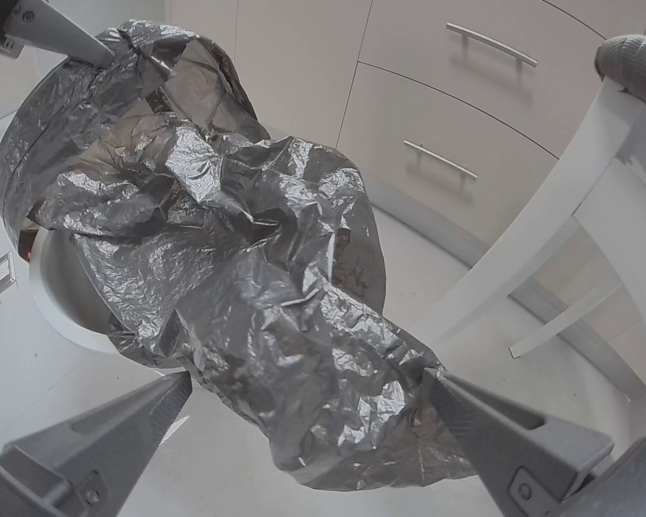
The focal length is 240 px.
the point at (517, 293) camera distance: 535 mm
the point at (380, 112) vs the point at (473, 285) depth delta: 284 mm
viewer distance to the point at (95, 389): 246 mm
more remote of the point at (232, 452) and the point at (510, 382): The point at (510, 382)
viewer distance to the point at (508, 121): 331 mm
Euclidean distance the point at (473, 285) to the point at (232, 452): 338 mm
